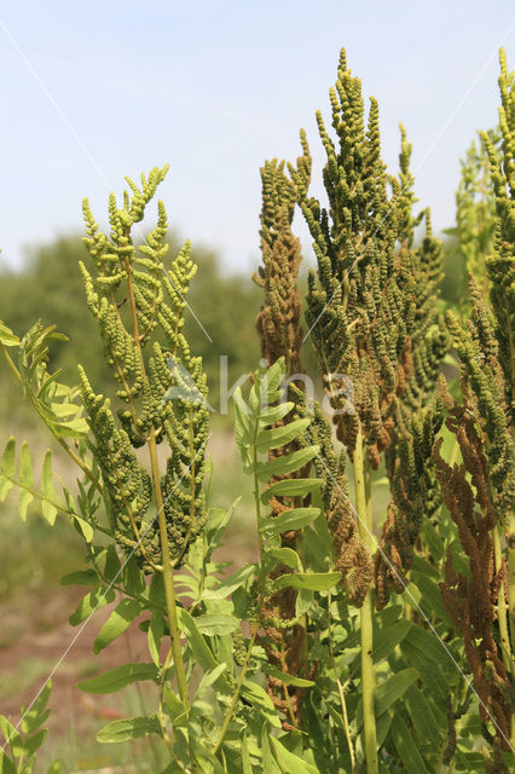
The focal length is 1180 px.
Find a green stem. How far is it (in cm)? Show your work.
Pixel: (260, 604)
Edge pixels: (214, 754), (258, 422)
Apparent size = √((258 − 214)² + (754 − 422)²) = 335 px
Real size ≈ 18.6 cm
Distance from the camera = focal length × real size / apparent size = 1180 × 18.6 / 335 = 65.5 cm
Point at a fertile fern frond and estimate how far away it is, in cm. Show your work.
Pixel: (369, 277)
Edge pixels: (343, 52), (376, 466)
Apparent size = √((376 − 343)² + (466 − 52)²) = 415 px
Real size ≈ 25.7 cm
Distance from the camera = focal length × real size / apparent size = 1180 × 25.7 / 415 = 73.1 cm
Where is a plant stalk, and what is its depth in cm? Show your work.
Pixel: (168, 578)
Edge pixels: (151, 435), (185, 706)
Apparent size = √((185 − 151)² + (706 − 435)²) = 273 px
Real size ≈ 15.3 cm
Distance from the camera = focal length × real size / apparent size = 1180 × 15.3 / 273 = 66.1 cm
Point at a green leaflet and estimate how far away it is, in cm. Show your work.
Pixel: (120, 677)
Edge pixels: (77, 687), (157, 669)
Apparent size = √((157 − 77)² + (687 − 669)²) = 82 px
Real size ≈ 4.8 cm
Distance from the camera = focal length × real size / apparent size = 1180 × 4.8 / 82 = 69.1 cm
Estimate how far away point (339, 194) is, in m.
0.730
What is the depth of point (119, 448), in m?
0.656
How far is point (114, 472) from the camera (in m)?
0.657
